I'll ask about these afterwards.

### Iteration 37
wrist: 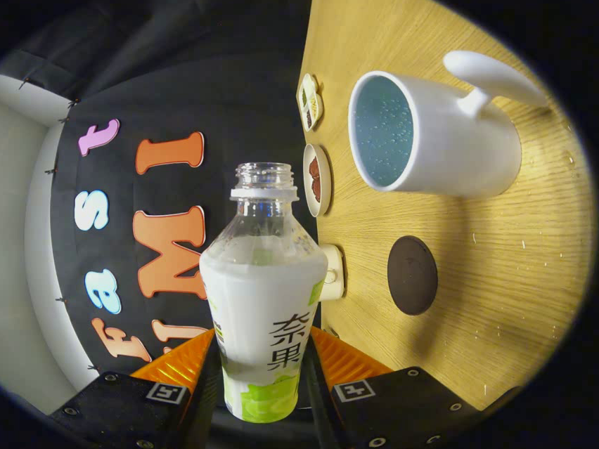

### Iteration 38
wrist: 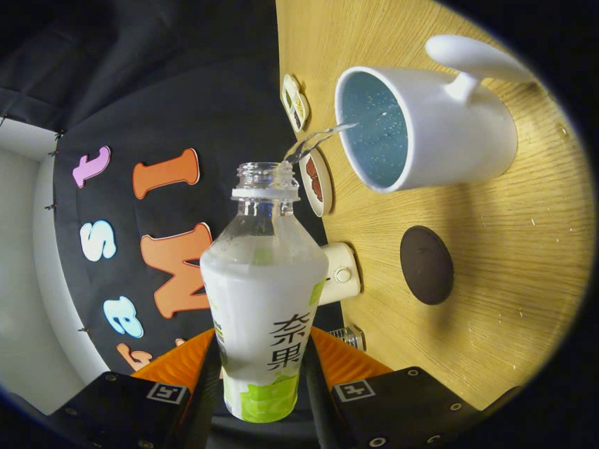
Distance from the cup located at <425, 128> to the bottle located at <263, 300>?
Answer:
About 9.9 cm.
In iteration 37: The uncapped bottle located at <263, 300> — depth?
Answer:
About 8.5 cm.
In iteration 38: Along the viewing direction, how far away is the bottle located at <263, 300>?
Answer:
About 8.6 cm.
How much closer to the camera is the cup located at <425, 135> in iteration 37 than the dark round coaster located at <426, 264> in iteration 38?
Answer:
15.6 cm.
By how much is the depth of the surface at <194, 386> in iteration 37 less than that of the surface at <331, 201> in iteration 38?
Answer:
45.6 cm.
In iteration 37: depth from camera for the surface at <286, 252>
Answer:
About 9.3 cm.
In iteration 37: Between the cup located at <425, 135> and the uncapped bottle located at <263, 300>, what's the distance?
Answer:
About 9.8 cm.
